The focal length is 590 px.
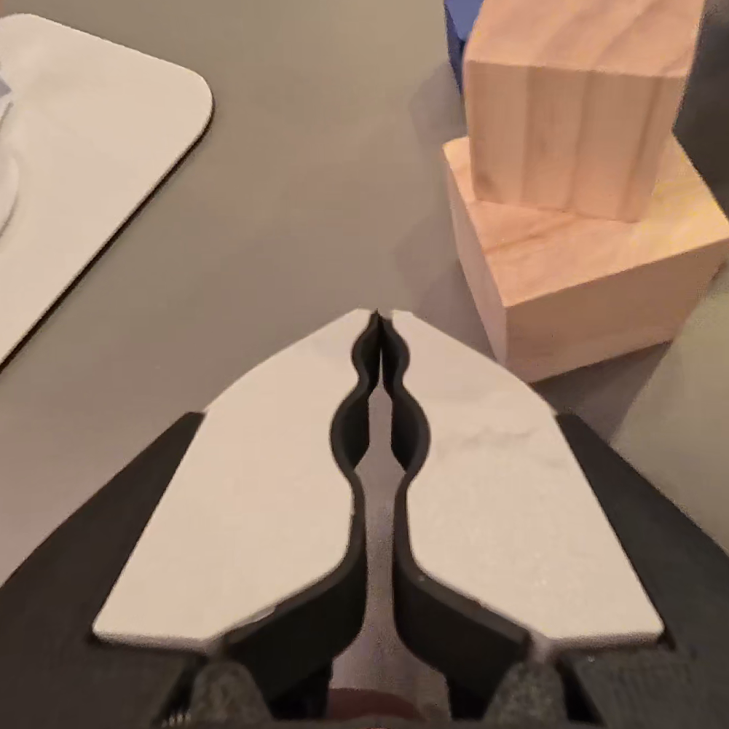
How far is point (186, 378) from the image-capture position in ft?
0.65

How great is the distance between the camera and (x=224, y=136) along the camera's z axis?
0.24 m

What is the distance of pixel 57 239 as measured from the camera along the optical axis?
232mm

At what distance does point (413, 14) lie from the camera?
0.25 metres

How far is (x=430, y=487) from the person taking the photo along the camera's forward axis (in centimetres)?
8.1

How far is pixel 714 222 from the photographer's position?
0.12 m
